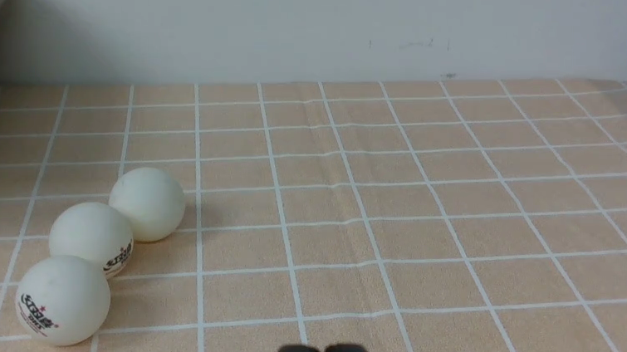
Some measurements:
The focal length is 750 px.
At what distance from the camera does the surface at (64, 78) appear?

Roughly 0.581 m

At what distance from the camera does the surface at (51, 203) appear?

Roughly 0.440 m

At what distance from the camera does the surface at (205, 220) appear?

Roughly 0.433 m

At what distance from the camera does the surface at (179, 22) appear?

Roughly 0.568 m

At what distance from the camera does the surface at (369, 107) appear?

Roughly 0.568 m

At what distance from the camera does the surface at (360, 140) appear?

Roughly 0.523 m

